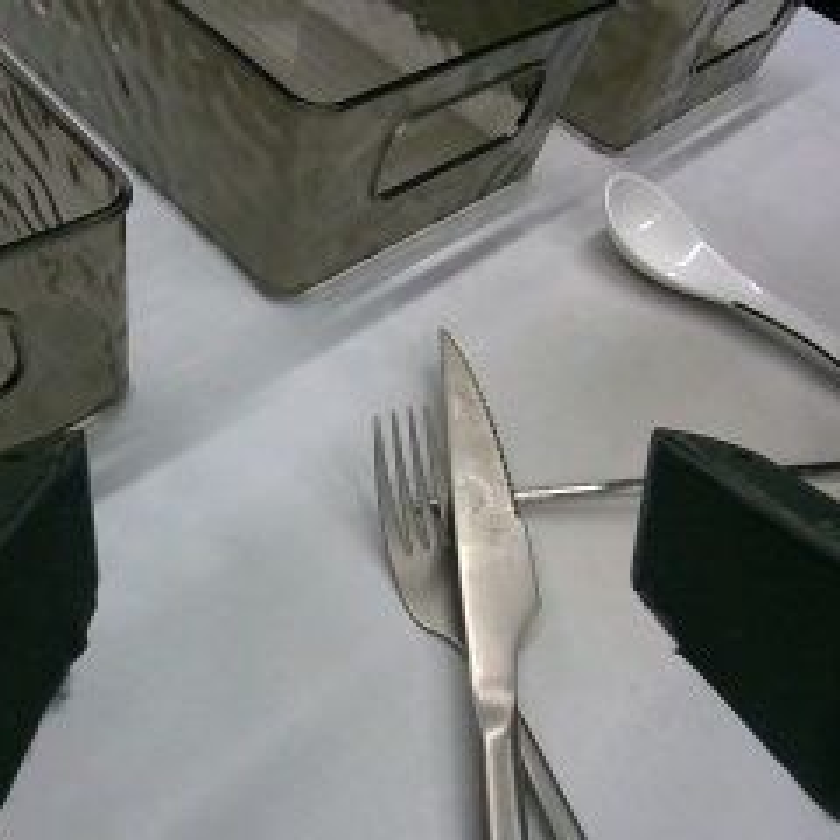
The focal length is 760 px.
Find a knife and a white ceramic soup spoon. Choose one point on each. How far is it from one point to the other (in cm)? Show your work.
Knife: at (495, 561), depth ≈ 20.7 cm
White ceramic soup spoon: at (656, 236), depth ≈ 29.7 cm
Difference in the image plane ≈ 14.0 cm
Depth difference = 29.7 - 20.7 = 9.0 cm
Straight-line distance = sqrt(difference in the image plane^2 + depth difference^2) = sqrt(14.0^2 + 9.0^2) = 16.6 cm
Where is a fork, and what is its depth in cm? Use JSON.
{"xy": [414, 523], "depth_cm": 21.7}
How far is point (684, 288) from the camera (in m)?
0.289
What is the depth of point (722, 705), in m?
0.204
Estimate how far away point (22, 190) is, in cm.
22.9
